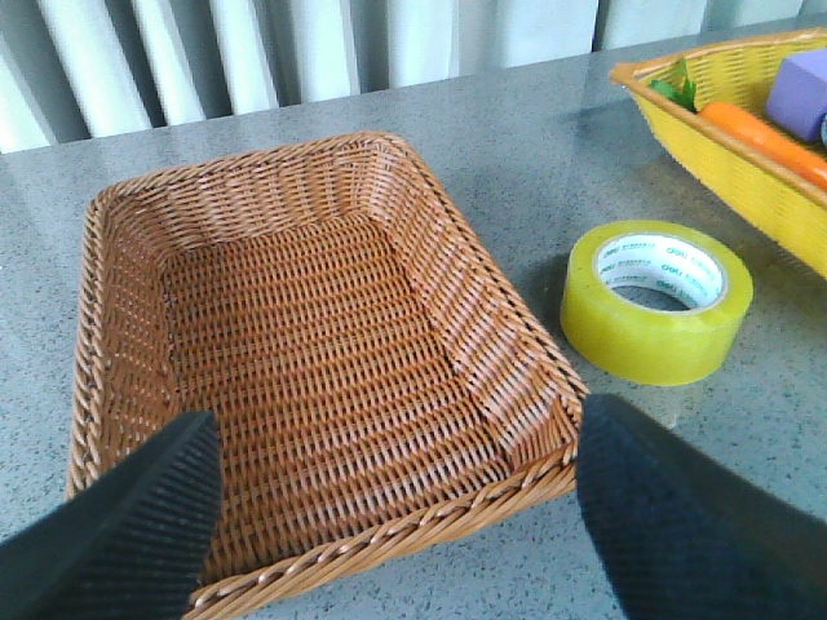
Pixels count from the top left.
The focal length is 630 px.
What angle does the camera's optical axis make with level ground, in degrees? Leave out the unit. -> 44
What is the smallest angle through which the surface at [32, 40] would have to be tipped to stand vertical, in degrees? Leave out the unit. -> 4
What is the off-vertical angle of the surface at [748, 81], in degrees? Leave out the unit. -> 15
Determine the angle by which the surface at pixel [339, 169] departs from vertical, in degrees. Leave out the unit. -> 21
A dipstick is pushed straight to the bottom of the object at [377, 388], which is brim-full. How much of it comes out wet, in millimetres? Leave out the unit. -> 56
